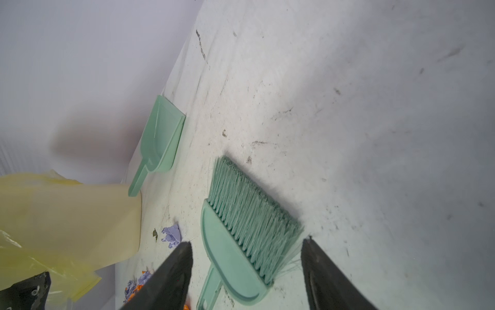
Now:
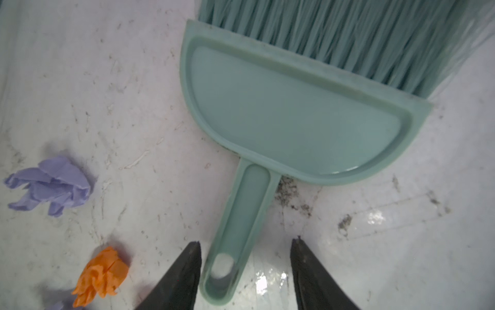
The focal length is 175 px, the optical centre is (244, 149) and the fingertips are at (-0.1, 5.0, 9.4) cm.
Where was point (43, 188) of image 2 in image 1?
[169, 236]
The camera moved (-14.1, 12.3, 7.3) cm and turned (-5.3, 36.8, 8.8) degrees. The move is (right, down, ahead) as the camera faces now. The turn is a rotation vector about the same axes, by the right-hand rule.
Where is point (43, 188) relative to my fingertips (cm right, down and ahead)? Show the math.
In image 1: (169, 236)
Lens distortion: small, but non-square pixels can throw off triangulation
Estimated depth ≈ 10.3 cm
Right of the camera ≈ -11.9 cm
Down from the camera ≈ 2.1 cm
Offset = (right, down, depth) − fingertips = (-11.9, 2.1, 10.3) − (-0.1, 5.0, 9.4) = (-11.8, -2.9, 0.9) cm
Between the fingers? no
